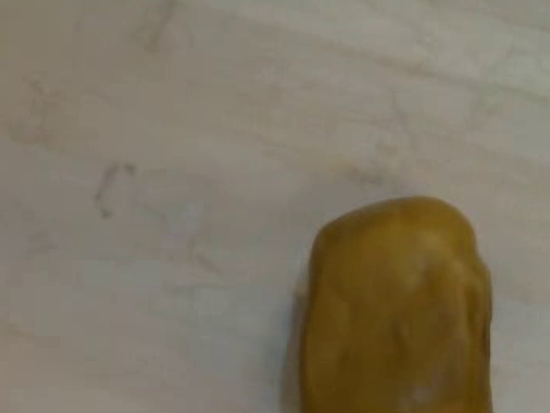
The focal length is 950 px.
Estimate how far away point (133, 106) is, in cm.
35.5
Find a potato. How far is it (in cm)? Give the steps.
Position in the image: (399, 350)
Opposite edges: (298, 356), (488, 353)
Span in pixels = sqrt((488 - 298)^2 + (356 - 353)^2) = 190 px
True span ≈ 5.5 cm
Distance from the camera = focal length * true span / span in pixels = 950 * 5.5 / 190 = 27.5 cm
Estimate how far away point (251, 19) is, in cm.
35.8
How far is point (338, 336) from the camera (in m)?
0.278
